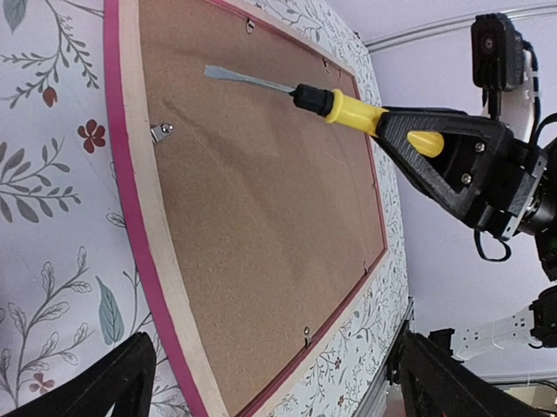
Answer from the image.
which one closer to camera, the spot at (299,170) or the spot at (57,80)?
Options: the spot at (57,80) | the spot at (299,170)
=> the spot at (57,80)
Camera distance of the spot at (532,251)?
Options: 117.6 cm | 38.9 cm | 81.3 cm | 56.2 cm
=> 56.2 cm
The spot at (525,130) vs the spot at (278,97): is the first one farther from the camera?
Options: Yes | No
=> No
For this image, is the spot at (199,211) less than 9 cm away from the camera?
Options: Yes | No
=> No
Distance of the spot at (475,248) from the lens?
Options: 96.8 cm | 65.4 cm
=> 65.4 cm
